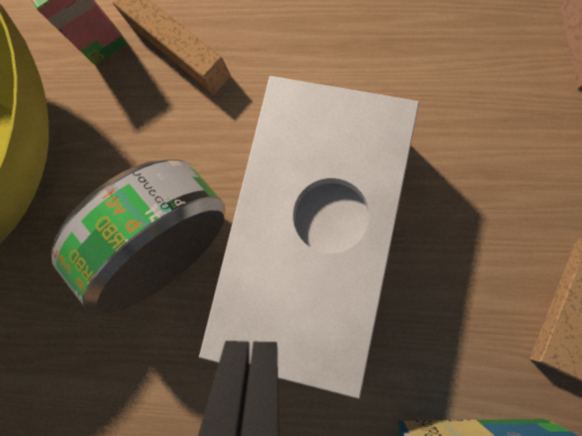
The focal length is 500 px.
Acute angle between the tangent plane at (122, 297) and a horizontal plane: 90°
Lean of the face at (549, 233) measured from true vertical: 90°
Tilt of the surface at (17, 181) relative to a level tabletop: 78°
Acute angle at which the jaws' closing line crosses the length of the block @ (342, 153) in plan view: 78°
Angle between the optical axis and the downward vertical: 12°
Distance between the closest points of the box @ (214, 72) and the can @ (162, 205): 0.06 m
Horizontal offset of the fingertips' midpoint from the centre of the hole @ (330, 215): 0.06 m
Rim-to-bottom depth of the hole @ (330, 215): 0.01 m
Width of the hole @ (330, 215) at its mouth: 0.04 m
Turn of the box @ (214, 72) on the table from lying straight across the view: 41°
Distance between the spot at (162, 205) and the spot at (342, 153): 0.09 m
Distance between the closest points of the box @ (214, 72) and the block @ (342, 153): 0.04 m
